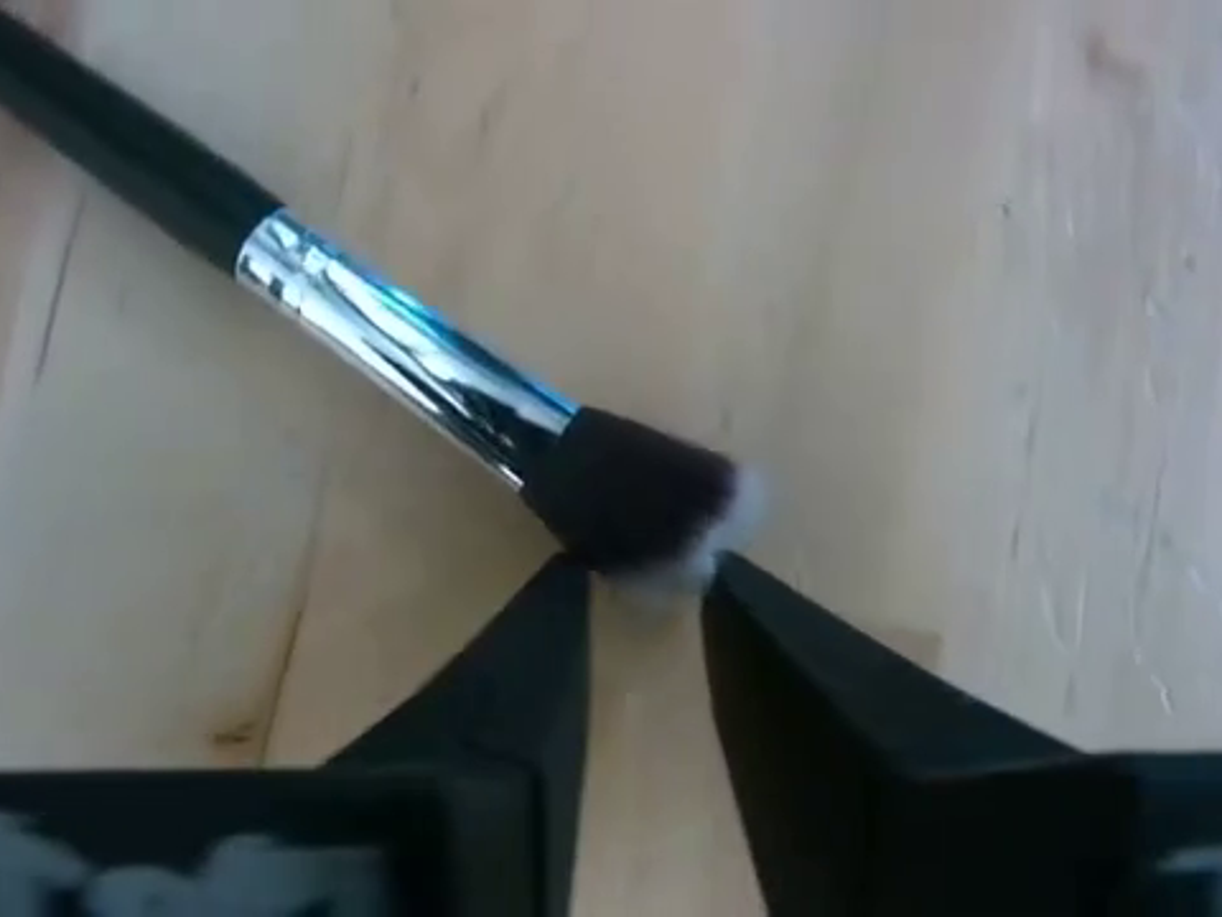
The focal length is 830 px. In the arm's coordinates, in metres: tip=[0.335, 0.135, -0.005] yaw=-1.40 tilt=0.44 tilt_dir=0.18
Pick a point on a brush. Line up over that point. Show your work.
Brush: pixel (645, 500)
Where the gripper would land: (660, 592)
Offset right in the image: about -0.003 m
Offset up in the image: about 0.012 m
Image right, in the arm's axes = (cos(yaw), sin(yaw)) = (cos(-1.40), sin(-1.40)) = (0.170, -0.985)
Image up, in the arm's axes = (-sin(yaw), cos(yaw)) = (0.985, 0.170)
Move = offset right * image right + offset up * image up = -0.003 * (0.170, -0.985) + 0.012 * (0.985, 0.170) = (0.011, 0.005) m
New position = tip + move = (0.335, 0.135) + (0.011, 0.005) = (0.346, 0.140) m
Distance to move = sqrt(0.011^2 + 0.005^2) = 0.012 m
Lined up before the move (within 0.02 m)? 0.012 < 0.02, so yes
